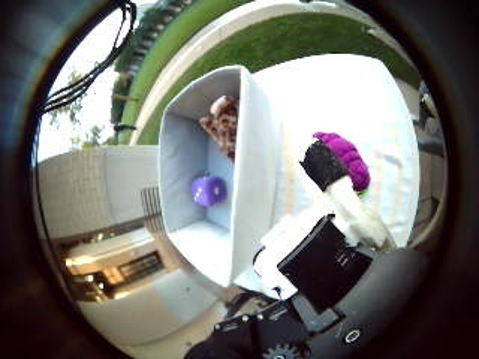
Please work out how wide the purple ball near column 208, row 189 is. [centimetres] roughly 8.7 centimetres
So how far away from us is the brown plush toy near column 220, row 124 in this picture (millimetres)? roughly 170 millimetres
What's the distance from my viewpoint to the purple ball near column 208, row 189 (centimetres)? roughly 26.9 centimetres
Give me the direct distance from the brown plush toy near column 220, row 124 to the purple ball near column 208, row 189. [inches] roughly 6.1 inches
